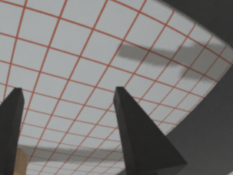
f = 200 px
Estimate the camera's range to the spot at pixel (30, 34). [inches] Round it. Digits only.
7
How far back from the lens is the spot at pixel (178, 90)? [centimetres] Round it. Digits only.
27
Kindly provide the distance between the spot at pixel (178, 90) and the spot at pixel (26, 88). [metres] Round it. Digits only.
0.20
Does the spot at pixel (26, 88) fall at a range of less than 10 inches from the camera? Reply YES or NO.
YES
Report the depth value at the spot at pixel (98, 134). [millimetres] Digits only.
304
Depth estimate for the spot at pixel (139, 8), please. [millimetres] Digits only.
176
